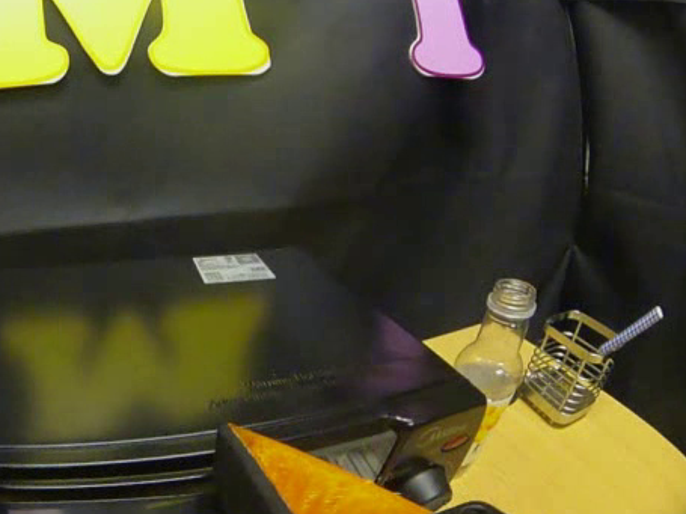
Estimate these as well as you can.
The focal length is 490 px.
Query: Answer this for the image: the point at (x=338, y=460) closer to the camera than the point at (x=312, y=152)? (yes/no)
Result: Yes
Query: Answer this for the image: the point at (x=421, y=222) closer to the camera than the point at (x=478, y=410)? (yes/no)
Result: No
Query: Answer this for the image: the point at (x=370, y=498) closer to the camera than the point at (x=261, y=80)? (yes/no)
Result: Yes
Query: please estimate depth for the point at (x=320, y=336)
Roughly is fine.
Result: 9 inches
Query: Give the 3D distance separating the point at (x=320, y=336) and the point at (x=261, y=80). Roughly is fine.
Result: 15 inches
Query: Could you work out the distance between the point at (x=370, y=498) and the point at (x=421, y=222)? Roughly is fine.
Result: 23 inches
